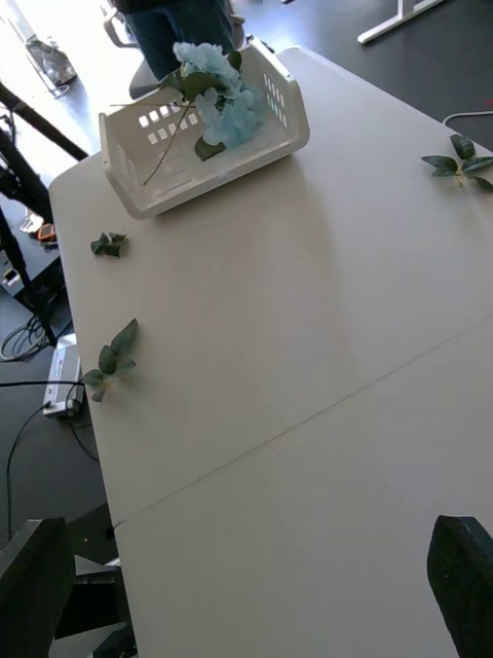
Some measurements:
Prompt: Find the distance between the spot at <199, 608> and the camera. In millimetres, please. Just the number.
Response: 411

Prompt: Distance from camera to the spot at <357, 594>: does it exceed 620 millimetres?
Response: no

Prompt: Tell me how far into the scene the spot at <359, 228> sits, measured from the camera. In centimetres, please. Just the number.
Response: 61.9

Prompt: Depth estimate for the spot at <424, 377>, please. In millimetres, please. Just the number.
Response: 468

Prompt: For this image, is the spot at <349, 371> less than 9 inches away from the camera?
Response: no

